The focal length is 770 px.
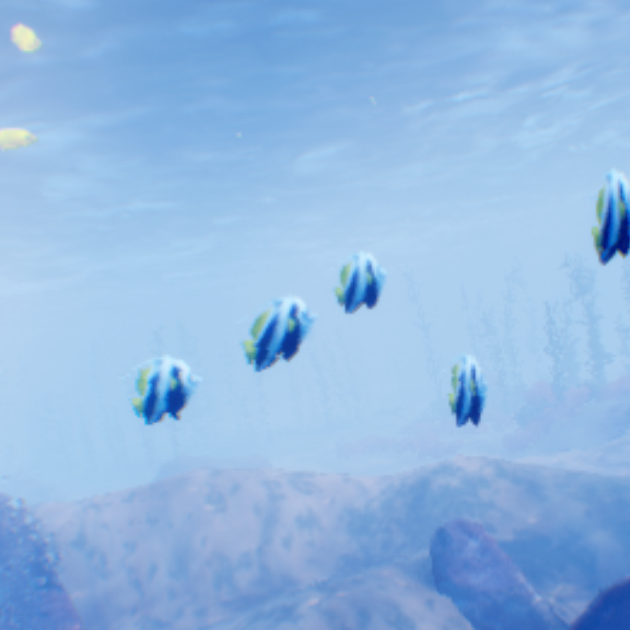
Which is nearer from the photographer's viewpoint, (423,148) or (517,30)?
(517,30)

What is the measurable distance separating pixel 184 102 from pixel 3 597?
16.0 m

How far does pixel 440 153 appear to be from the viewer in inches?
1388

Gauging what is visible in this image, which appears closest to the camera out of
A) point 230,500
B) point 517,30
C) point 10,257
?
point 230,500

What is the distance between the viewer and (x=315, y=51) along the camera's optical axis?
21.2 meters

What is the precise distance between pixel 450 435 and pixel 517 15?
64.9ft

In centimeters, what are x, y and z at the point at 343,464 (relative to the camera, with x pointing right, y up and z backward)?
(143, -655, -3309)

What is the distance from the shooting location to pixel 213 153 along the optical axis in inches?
1164

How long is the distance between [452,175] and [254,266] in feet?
94.4

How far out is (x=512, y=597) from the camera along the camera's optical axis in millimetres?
9316

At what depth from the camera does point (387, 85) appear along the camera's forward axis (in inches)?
974

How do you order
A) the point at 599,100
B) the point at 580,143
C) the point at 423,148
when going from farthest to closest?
the point at 580,143, the point at 423,148, the point at 599,100

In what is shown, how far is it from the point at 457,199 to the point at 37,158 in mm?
28368

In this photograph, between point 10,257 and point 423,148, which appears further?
point 10,257

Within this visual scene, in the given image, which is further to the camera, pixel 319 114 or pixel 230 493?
pixel 319 114

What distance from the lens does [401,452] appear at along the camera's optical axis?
33.0m

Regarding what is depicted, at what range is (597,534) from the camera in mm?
11324

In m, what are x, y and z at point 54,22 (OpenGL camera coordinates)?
(-5.12, 5.88, -17.71)

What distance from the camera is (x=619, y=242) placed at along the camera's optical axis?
12.5 feet

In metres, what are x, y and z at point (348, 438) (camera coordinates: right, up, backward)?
(1.94, -6.36, -39.04)

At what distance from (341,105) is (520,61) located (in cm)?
586

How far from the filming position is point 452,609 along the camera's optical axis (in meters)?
9.24

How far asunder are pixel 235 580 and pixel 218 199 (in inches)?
1052
